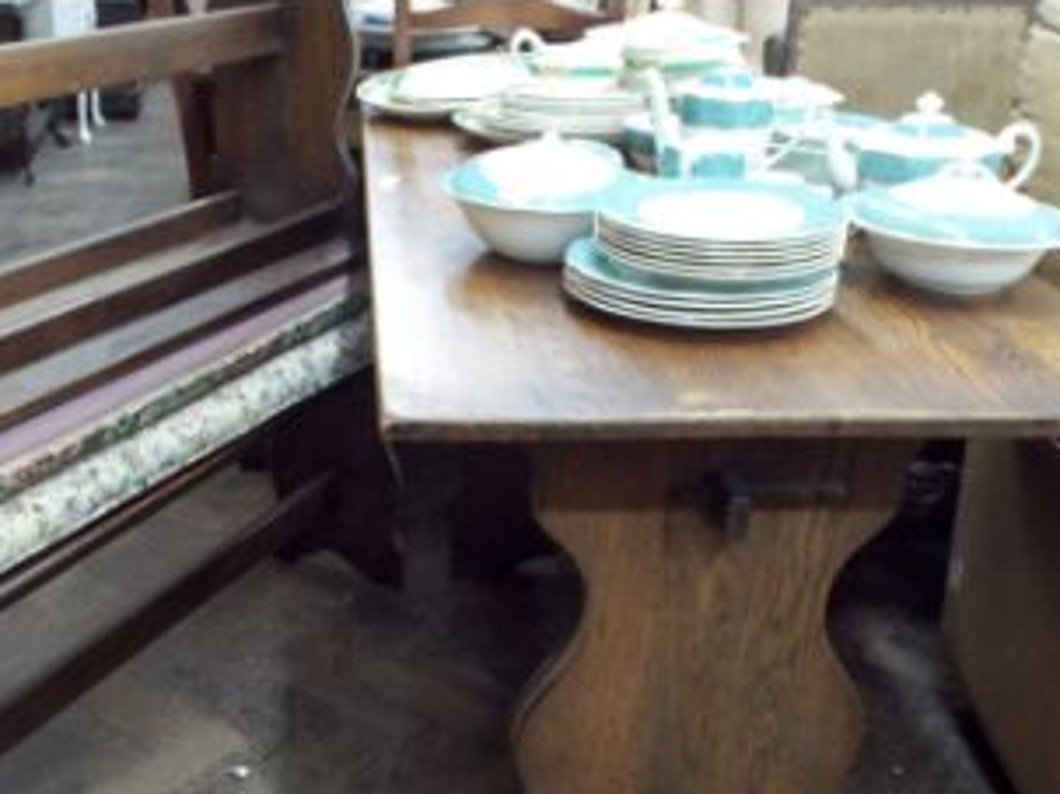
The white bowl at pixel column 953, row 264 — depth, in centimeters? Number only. 188.2
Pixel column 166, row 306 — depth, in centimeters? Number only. 239.4
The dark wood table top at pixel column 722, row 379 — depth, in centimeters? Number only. 173.1
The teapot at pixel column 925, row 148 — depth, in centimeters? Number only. 203.0
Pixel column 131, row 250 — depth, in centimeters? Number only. 249.3
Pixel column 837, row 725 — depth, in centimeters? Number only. 204.1
